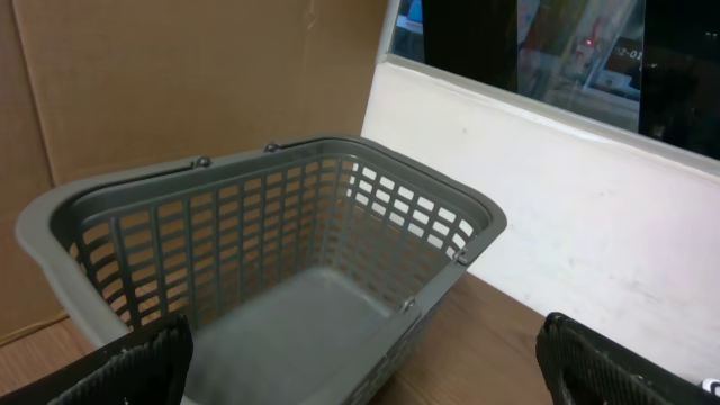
Report the point-to-point distance between the spot at pixel (165, 361) and the spot at pixel (456, 101). (in centimeters) 73.1
the spot at pixel (165, 361) vs the spot at pixel (182, 302), which is further away spot at pixel (182, 302)
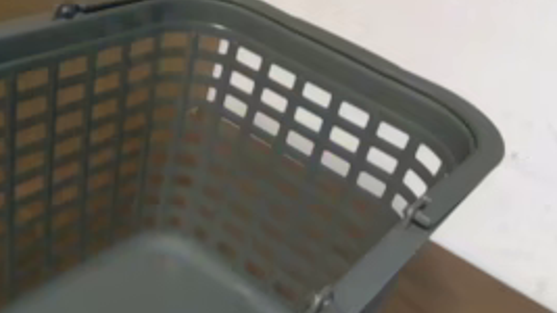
Report the point-to-point distance between the spot at pixel (155, 291) and the spot at pixel (301, 34). (in centimeters) 26.3
the spot at pixel (301, 34) vs the spot at pixel (437, 193), which is further away spot at pixel (301, 34)
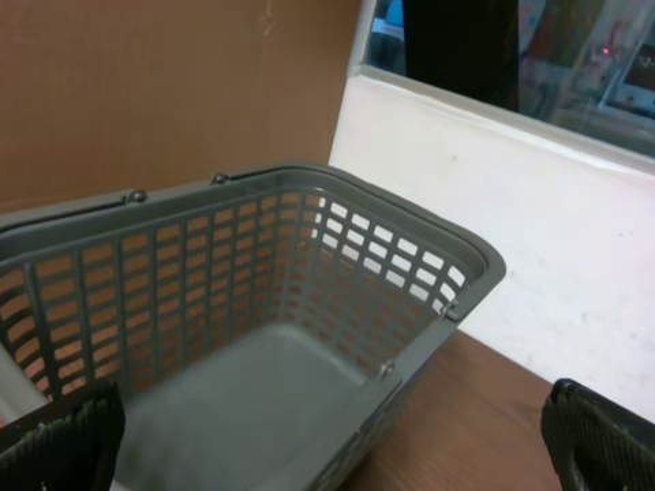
Report the point-to-point distance between the spot at pixel (303, 349) and the spot at pixel (460, 388). (in centimeters) 25.0
the spot at pixel (94, 299) vs the spot at pixel (217, 164), which is further away spot at pixel (217, 164)
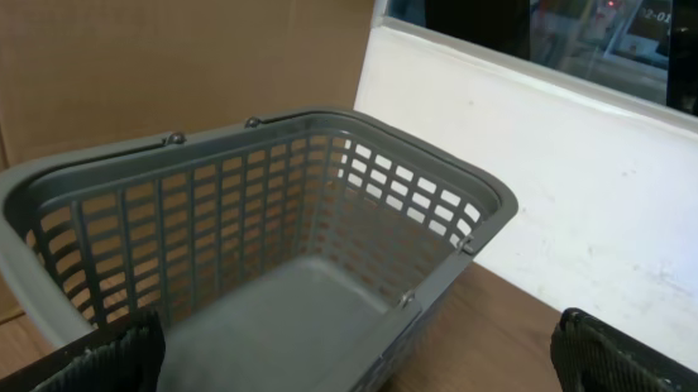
Report the point-to-point distance between the spot at pixel (376, 80) and the spot at pixel (218, 133). (in centimeters) 46.8
the spot at pixel (612, 319) vs the spot at pixel (218, 133), which is further away spot at pixel (612, 319)
